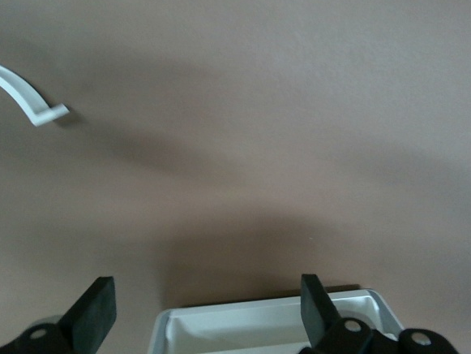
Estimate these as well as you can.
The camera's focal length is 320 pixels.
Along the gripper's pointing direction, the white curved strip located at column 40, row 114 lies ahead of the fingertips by 13.8 centimeters.
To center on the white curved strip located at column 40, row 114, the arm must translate left.
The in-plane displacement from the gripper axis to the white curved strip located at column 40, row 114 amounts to 16.8 centimeters to the left and 9.6 centimeters up.
